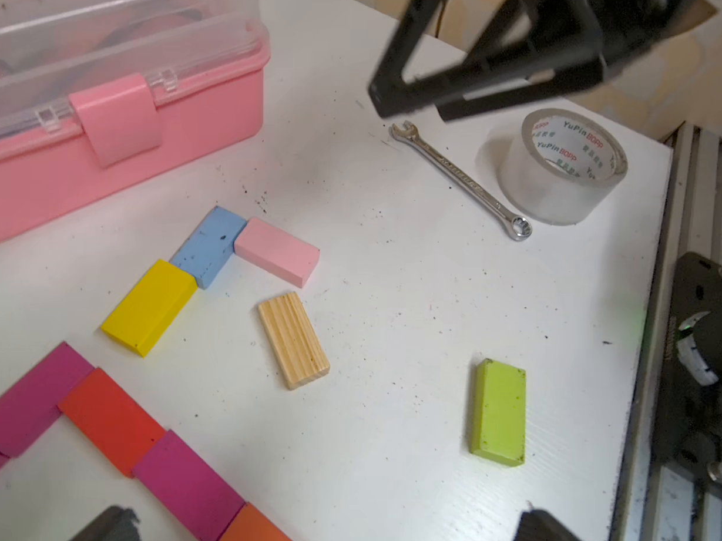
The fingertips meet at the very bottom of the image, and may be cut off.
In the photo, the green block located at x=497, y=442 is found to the right of the gripper.
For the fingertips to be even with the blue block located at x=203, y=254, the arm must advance 20.7 cm.
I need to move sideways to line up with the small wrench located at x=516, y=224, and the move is 16.6 cm right.
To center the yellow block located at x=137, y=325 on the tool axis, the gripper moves 12.4 cm left and 3.9 cm down.
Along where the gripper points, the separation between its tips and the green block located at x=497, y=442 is 12.1 cm.
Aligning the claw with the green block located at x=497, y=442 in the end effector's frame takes 10.5 cm right and 9.5 cm down.
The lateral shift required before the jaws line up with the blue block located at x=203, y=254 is 9.0 cm left.
